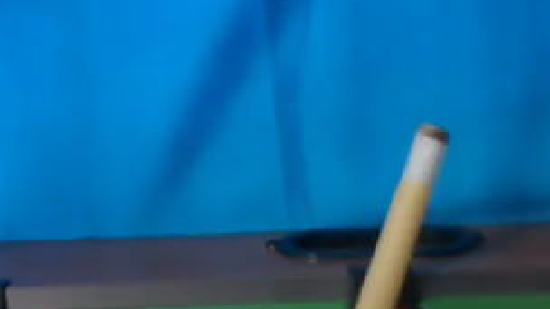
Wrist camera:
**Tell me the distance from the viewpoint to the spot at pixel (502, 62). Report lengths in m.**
0.35 m

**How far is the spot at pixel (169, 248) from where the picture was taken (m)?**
0.34 m

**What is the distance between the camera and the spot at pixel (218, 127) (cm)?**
35 cm

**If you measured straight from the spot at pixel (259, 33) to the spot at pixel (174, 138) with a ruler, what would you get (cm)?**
6 cm

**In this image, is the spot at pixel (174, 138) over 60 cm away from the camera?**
no

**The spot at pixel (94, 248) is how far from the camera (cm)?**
35 cm

